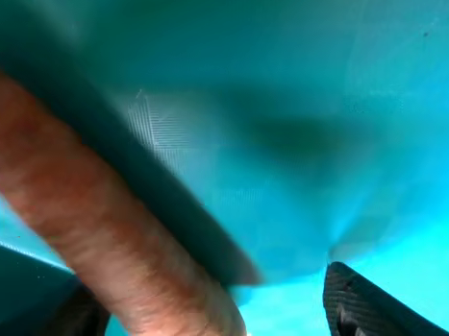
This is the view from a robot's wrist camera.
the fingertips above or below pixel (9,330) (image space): above
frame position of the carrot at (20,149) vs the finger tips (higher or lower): higher
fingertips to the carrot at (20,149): 6.4 cm
